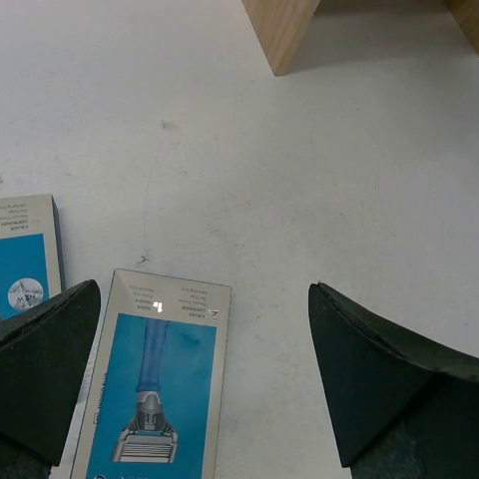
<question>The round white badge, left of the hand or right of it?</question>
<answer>Pretty sure it's left.</answer>
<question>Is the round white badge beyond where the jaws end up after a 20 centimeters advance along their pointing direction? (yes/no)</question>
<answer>no</answer>
